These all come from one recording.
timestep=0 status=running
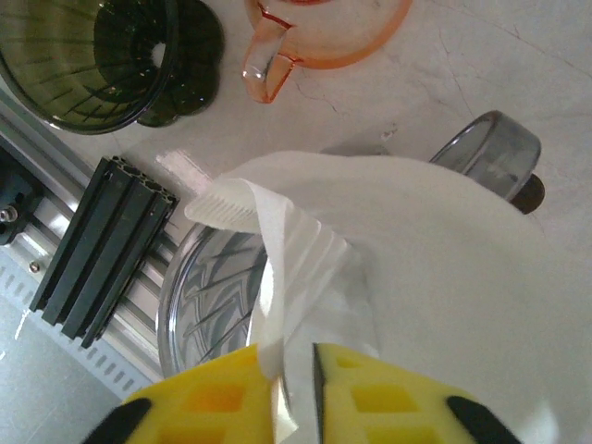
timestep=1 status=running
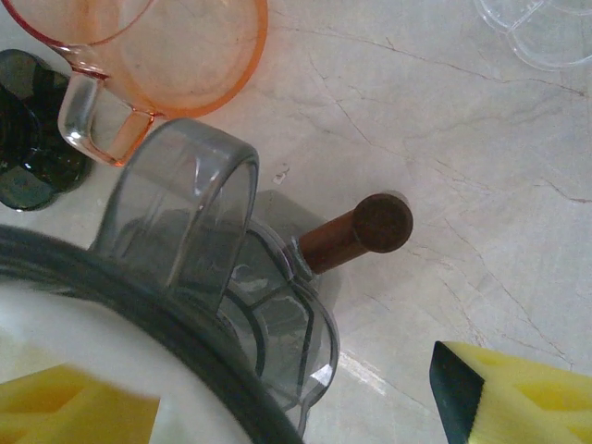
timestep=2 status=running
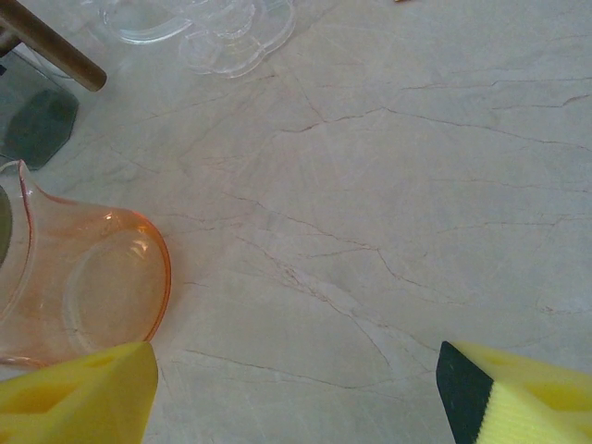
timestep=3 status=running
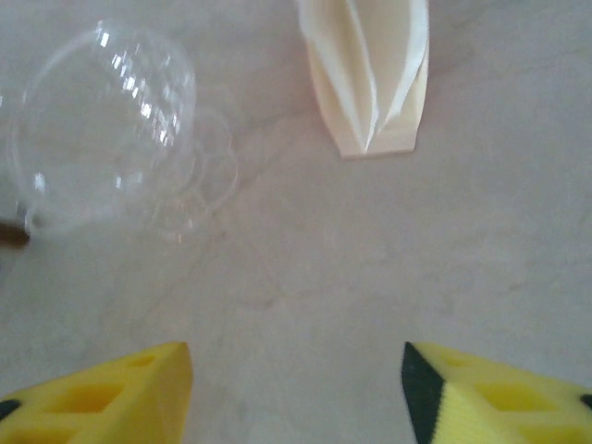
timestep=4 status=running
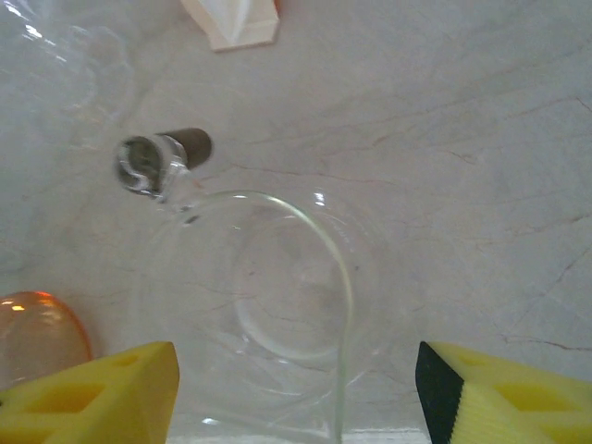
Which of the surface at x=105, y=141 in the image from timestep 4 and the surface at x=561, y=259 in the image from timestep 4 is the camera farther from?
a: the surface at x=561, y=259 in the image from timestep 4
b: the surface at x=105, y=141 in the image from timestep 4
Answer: b
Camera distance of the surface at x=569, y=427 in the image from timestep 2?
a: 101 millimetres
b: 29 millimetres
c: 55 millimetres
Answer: c
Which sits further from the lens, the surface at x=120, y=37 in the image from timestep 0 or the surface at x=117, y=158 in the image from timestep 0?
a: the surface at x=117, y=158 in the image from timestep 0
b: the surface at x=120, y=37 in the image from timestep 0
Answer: a
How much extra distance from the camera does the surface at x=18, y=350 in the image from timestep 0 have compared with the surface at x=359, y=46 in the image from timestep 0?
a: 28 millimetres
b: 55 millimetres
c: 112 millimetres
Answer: c
